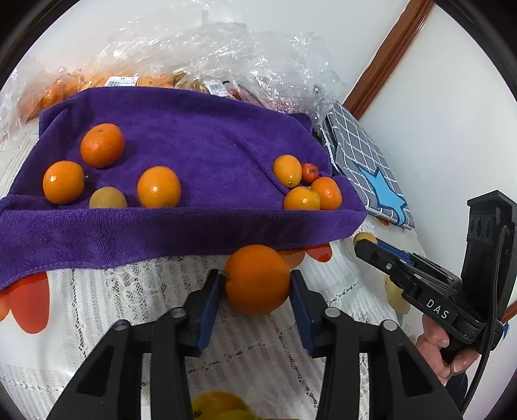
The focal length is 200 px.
| the biggest orange at (257,274) span across | 3.6 cm. |
